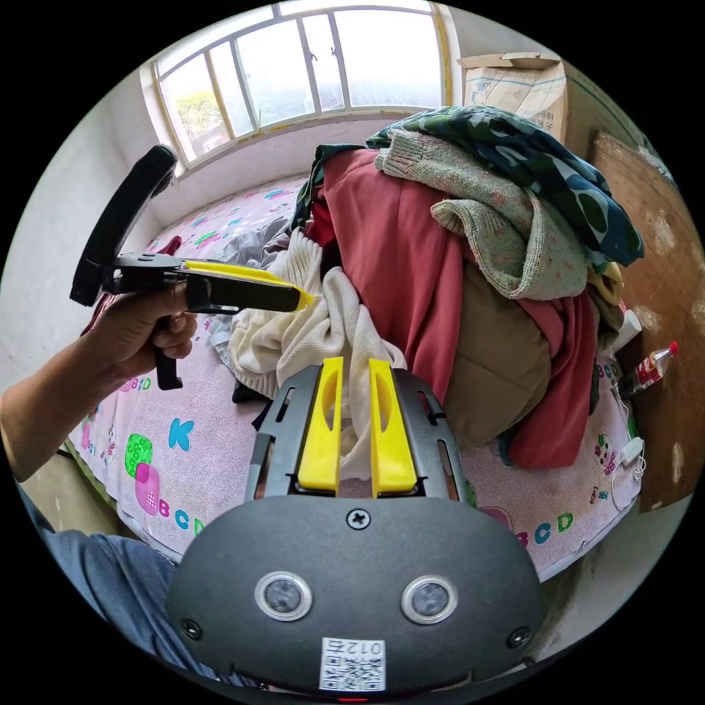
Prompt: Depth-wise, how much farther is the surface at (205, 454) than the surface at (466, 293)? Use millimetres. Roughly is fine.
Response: 204 mm

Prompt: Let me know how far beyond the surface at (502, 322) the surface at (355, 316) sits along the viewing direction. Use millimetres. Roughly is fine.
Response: 81 mm

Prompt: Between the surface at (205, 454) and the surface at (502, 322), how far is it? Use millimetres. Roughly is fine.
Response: 658 mm

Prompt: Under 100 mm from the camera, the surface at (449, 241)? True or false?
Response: False

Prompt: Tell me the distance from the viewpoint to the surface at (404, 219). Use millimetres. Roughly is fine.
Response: 232 mm

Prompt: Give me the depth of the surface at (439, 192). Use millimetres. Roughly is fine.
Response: 209 mm

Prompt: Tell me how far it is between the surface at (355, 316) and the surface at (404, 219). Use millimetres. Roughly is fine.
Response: 150 mm

